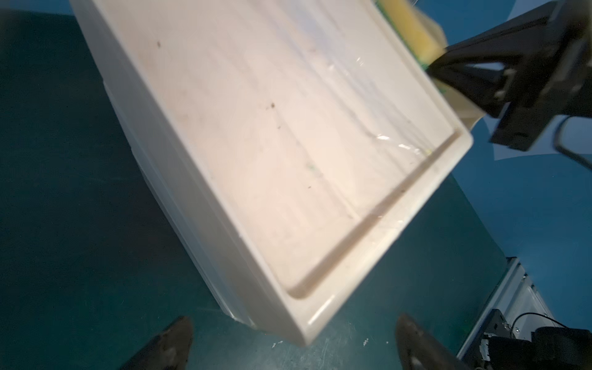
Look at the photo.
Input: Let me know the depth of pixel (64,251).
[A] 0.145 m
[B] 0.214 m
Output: B
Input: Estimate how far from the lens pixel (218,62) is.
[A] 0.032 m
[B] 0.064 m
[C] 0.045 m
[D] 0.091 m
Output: D
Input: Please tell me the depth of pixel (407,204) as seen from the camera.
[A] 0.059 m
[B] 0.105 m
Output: B
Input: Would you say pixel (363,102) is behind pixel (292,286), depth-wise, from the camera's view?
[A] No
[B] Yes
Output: B
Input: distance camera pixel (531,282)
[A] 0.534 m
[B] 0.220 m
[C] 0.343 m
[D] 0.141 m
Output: A
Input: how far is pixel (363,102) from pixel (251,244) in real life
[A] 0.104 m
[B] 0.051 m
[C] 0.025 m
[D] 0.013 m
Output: A
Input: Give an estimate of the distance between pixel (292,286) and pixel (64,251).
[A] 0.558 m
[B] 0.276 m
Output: B
